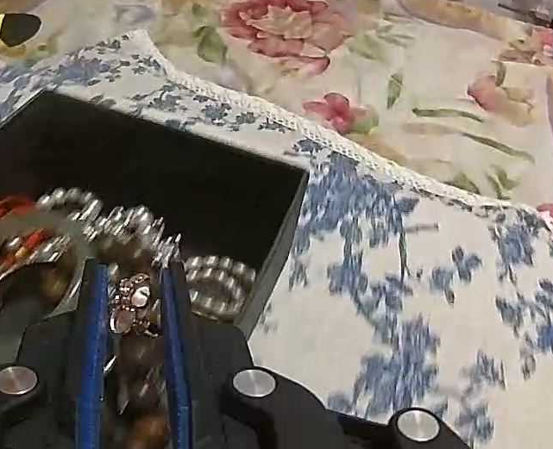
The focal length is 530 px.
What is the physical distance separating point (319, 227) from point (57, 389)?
0.194 meters

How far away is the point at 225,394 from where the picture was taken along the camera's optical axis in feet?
0.273

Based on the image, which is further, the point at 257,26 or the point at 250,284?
the point at 257,26

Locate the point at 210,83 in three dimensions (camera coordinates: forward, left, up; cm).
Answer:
(81.0, 10.1, 22.1)

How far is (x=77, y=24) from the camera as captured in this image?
2.759ft

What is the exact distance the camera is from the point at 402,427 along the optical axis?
7.8cm

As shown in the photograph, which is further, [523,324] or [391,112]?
[391,112]

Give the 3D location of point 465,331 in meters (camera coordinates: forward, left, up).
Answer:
(0.233, -0.089, -0.050)

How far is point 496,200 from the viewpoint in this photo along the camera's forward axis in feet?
2.352

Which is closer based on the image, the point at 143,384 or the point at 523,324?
the point at 143,384

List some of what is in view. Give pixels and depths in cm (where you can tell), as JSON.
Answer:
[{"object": "box", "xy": [136, 145], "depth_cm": 22.2}, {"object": "small rose-gold jewel", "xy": [132, 300]}]

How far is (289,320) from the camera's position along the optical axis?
0.227 m

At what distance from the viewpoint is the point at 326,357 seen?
0.713ft

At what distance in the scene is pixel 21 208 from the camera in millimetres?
211

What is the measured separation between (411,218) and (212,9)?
2.825ft

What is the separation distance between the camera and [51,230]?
20.6 centimetres

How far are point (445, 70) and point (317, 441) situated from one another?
0.990 metres

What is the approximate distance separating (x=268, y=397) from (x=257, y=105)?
709 millimetres
